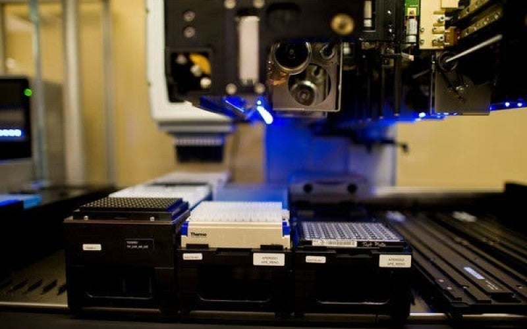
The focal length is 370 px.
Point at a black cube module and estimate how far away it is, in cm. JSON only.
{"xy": [123, 254], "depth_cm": 43.4}
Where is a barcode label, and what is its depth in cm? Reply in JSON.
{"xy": [334, 243], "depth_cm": 43.2}
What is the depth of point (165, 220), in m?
0.44
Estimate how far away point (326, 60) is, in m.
0.43
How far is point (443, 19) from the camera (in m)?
0.44
